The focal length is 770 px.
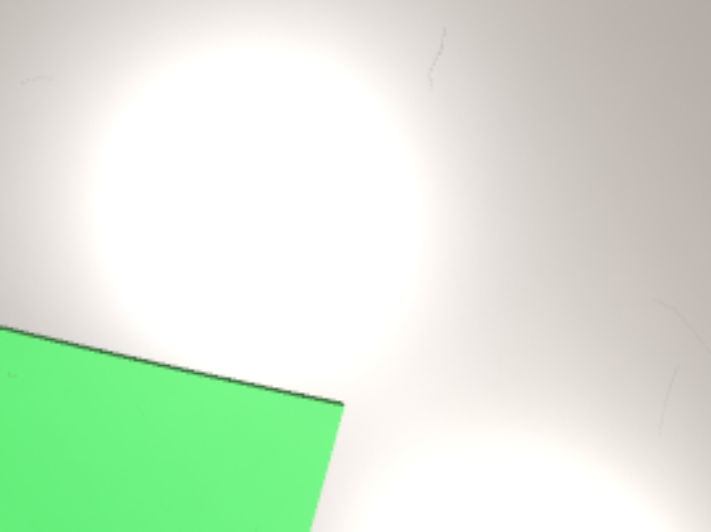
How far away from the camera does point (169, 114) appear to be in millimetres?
203

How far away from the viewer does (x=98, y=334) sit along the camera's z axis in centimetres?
21.2

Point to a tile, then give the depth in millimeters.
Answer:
(135, 496), 219 millimeters

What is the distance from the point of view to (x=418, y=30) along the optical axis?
8.05 inches

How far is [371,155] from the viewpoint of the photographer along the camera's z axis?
0.689ft

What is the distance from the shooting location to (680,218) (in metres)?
0.221

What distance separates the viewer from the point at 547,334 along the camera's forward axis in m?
0.224
